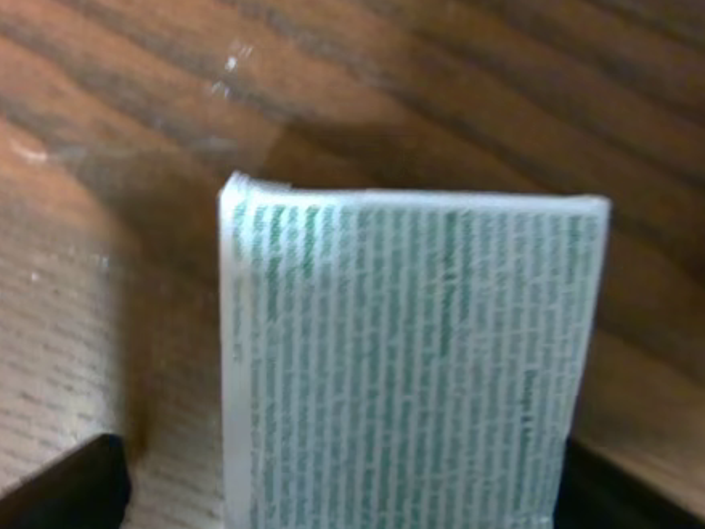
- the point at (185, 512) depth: 0.10 m
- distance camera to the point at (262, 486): 0.07 m
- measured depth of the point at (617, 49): 0.09 m
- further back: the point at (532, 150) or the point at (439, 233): the point at (532, 150)
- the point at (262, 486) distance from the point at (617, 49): 0.09 m
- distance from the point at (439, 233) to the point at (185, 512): 0.08 m
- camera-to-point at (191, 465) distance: 0.10 m
